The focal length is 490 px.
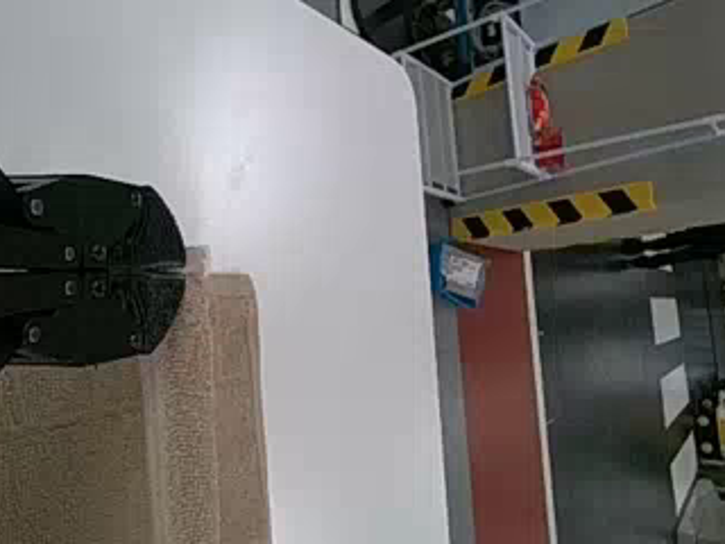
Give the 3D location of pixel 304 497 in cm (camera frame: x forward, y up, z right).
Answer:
(35.9, -16.6, -4.3)

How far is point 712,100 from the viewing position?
1.608 meters

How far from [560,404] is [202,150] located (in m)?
3.265

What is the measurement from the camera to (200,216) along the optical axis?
0.317 meters

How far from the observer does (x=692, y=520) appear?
5.654m

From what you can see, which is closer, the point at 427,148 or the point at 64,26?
the point at 64,26

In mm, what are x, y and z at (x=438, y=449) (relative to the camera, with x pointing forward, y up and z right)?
(492, -178, 75)

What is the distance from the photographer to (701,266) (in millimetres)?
9853

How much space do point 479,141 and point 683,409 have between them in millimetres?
6255

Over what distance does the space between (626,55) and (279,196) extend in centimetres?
188.3

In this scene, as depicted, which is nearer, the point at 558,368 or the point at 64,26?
the point at 64,26

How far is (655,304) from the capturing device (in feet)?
19.301

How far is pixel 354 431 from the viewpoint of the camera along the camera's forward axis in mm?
407

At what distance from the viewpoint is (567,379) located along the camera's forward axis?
3269mm

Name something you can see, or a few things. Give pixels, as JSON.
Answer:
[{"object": "towel", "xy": [48, 452]}]

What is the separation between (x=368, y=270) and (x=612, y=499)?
4.202m

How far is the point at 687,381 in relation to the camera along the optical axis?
22.989 feet
